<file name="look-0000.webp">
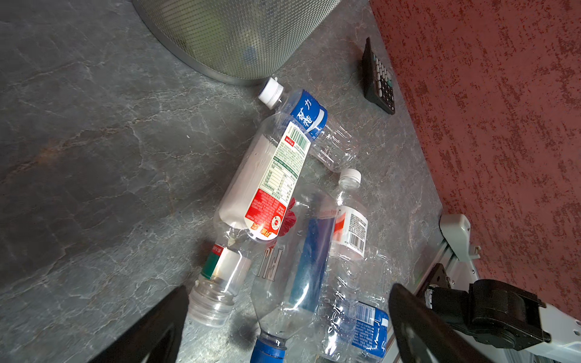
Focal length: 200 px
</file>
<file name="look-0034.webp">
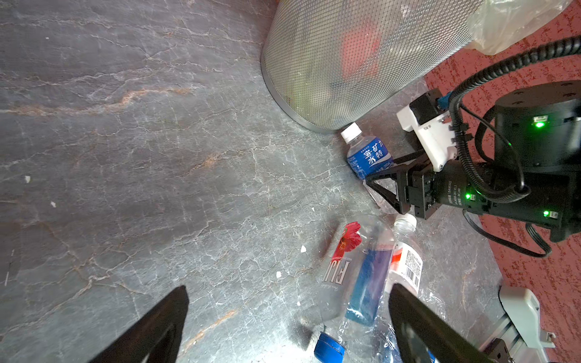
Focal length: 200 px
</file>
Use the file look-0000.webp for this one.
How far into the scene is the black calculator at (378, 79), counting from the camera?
47.6 cm.
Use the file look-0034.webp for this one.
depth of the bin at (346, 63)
25.3 cm.
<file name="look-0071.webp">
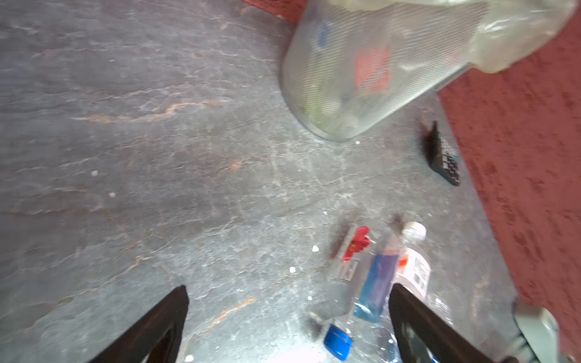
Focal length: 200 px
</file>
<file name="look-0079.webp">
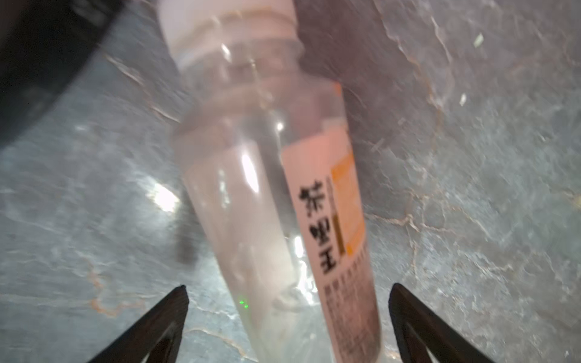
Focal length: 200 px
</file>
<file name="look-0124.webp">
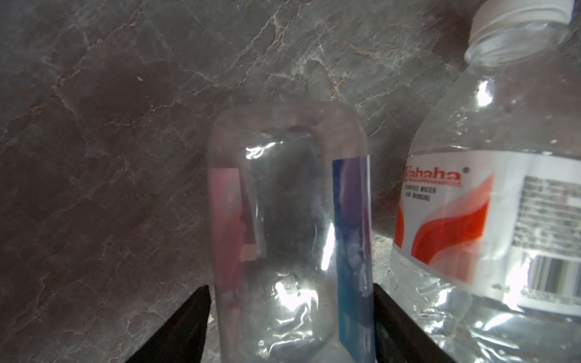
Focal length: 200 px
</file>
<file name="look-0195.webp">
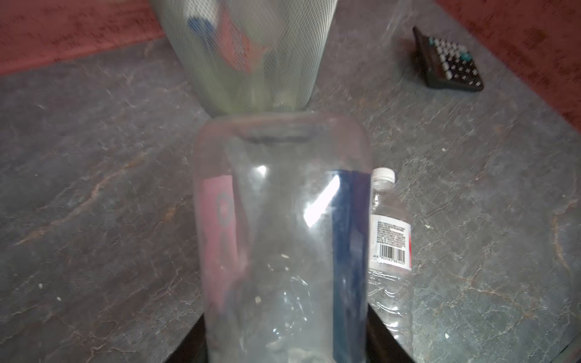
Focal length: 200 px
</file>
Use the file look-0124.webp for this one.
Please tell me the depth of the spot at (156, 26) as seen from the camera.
12.4 cm.
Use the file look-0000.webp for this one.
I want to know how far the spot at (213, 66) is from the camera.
24.5 cm.
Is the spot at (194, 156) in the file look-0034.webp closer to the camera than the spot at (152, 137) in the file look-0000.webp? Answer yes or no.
No.
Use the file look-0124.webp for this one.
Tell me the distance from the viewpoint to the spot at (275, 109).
12.7 cm.
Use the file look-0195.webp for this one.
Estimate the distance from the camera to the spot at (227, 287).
6.0 cm.
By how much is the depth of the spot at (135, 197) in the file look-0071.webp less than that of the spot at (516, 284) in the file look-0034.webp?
33.3 cm.
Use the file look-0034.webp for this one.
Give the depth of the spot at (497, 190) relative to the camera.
21.4 cm.
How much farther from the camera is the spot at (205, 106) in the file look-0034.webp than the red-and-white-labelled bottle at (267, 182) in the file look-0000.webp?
8.3 cm.
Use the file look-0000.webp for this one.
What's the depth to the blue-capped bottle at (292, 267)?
20.4 cm.
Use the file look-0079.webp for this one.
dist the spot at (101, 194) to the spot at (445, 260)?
20.9 cm.
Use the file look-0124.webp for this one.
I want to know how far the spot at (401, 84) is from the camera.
12.7 cm.
